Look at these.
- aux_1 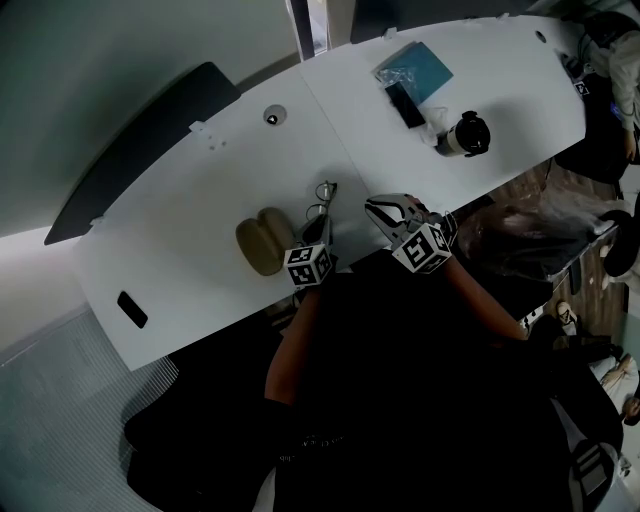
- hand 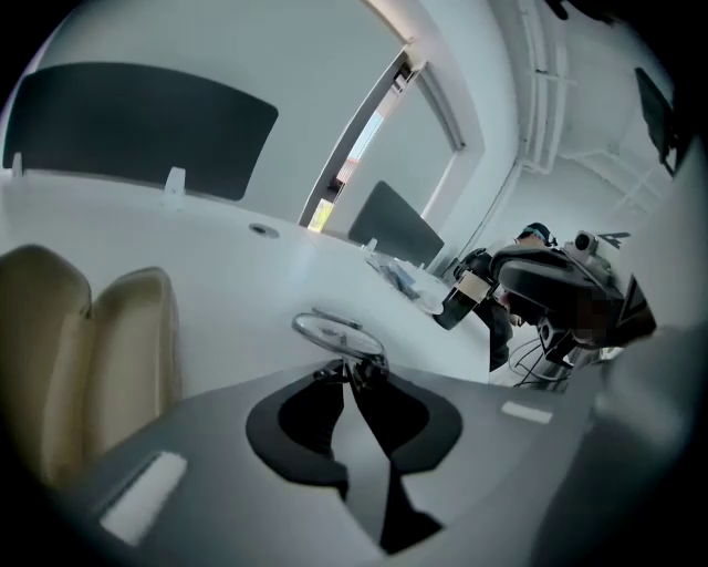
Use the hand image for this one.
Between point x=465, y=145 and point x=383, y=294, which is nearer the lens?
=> point x=383, y=294
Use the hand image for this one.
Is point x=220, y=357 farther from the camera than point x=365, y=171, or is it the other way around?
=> point x=365, y=171
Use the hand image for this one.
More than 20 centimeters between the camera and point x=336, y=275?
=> Yes.
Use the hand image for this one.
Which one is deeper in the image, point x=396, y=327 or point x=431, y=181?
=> point x=431, y=181
